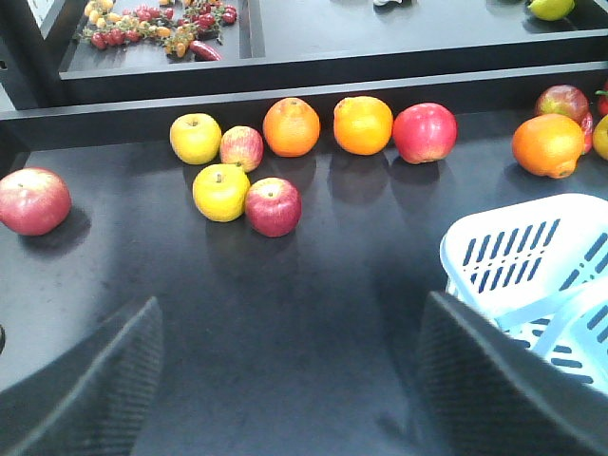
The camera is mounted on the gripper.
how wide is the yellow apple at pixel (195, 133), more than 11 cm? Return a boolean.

false

